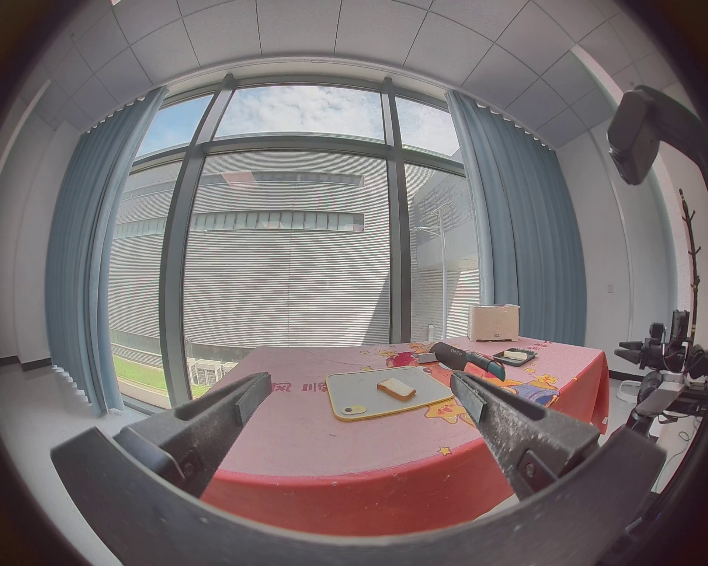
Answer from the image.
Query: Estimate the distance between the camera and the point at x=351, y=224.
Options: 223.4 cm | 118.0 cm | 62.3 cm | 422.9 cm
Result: 118.0 cm
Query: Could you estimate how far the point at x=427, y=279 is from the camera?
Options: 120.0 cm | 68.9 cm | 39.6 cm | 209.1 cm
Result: 120.0 cm
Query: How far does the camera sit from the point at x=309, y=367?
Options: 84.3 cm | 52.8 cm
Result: 52.8 cm
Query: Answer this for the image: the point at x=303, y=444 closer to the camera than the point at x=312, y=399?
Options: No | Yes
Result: Yes
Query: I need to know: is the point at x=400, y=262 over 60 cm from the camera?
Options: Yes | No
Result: Yes
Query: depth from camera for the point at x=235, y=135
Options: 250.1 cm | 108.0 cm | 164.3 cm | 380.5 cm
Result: 108.0 cm
